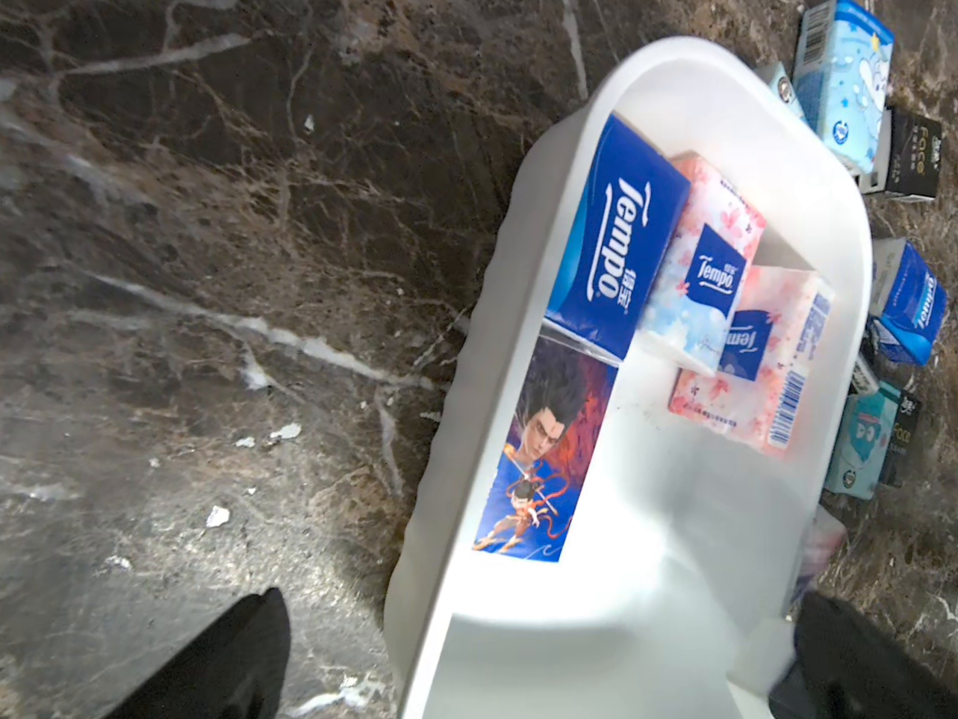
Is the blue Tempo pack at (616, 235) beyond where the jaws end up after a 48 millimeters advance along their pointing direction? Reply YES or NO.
YES
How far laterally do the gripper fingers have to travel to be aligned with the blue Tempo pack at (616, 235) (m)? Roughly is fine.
0.02 meters to the right
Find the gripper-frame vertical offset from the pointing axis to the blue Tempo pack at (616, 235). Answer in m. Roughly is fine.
0.04 meters up
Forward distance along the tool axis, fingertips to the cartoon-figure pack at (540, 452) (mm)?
77 millimeters
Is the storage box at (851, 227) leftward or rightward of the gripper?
right
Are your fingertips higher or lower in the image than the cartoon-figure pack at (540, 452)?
lower
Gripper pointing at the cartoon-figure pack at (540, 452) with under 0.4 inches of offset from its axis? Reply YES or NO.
NO
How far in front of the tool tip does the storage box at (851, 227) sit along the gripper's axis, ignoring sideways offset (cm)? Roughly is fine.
14 centimeters
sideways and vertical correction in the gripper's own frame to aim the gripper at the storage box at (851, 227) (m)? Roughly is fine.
0.12 meters to the right, 0.03 meters up
